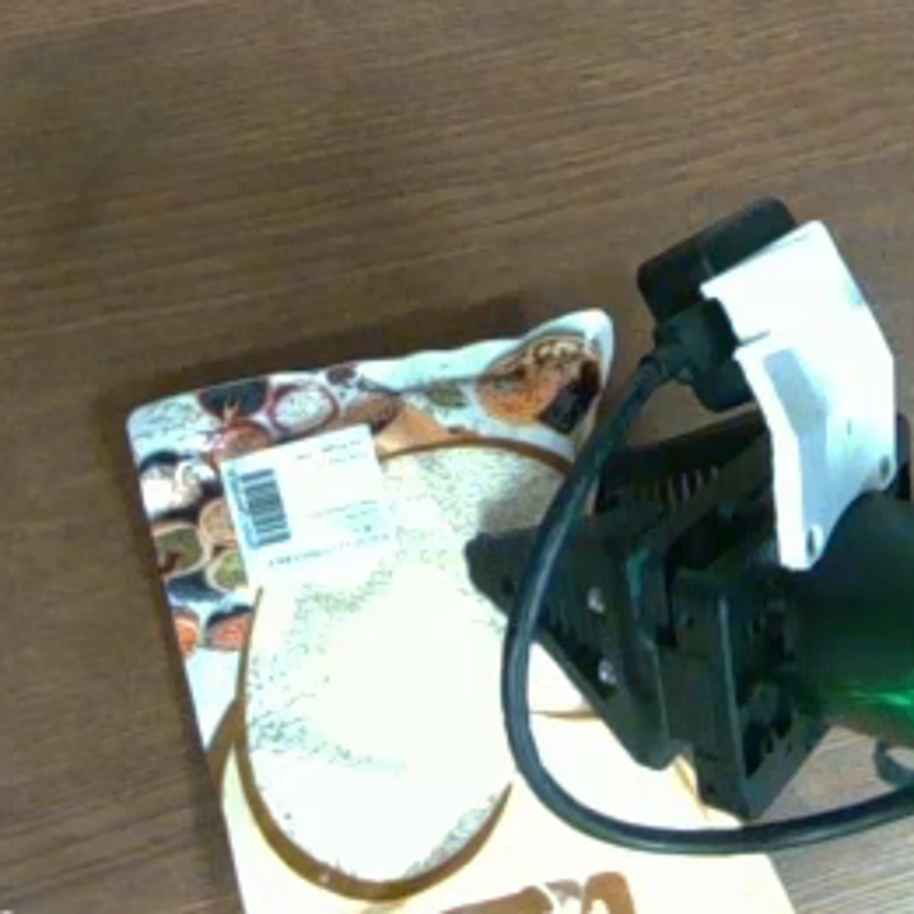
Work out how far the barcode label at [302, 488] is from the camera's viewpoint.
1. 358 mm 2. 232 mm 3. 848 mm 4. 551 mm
1.

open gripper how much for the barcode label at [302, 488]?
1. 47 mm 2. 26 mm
1.

